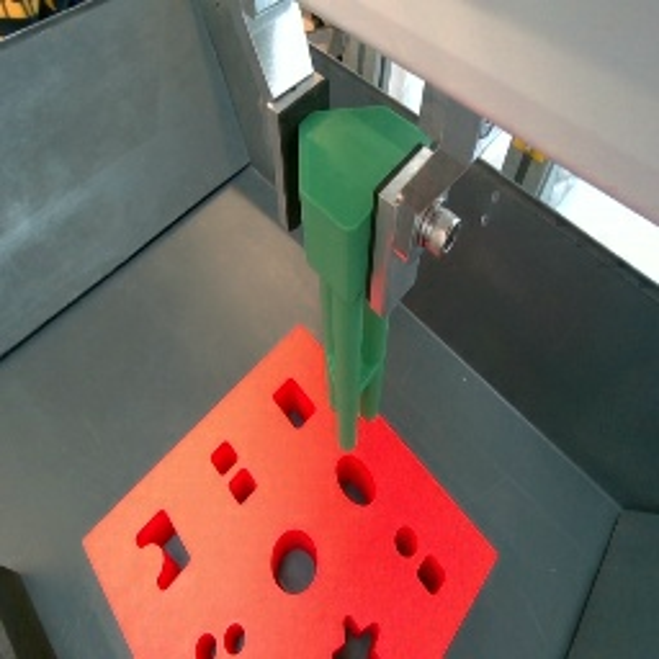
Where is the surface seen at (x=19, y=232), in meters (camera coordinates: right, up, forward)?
(-0.325, 0.078, 0.427)

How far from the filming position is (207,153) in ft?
1.73

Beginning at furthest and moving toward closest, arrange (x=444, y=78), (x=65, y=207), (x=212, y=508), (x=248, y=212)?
(x=248, y=212) > (x=65, y=207) > (x=212, y=508) > (x=444, y=78)

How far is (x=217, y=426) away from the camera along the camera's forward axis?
0.35 m

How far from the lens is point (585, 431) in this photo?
366 mm

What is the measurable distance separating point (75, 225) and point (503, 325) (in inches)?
18.35

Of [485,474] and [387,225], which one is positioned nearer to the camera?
[387,225]

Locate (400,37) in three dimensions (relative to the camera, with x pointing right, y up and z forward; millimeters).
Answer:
(15, 42, 77)

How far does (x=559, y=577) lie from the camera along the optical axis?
0.35 m

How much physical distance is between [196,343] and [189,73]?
25.1 centimetres

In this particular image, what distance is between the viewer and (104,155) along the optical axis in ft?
1.52

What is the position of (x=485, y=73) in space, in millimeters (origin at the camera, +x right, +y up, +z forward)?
(28, 33, 67)

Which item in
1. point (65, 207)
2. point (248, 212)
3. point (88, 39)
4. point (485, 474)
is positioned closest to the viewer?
point (485, 474)

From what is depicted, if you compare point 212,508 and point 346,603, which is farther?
point 212,508

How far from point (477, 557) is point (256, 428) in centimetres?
19.4

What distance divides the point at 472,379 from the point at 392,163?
0.35 metres

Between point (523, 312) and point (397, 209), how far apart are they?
0.29 metres

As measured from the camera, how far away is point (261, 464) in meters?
0.33

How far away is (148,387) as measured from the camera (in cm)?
41.7

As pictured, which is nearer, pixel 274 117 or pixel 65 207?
pixel 274 117

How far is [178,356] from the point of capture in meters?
0.43

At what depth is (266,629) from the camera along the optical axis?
0.28m

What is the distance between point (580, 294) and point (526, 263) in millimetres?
43
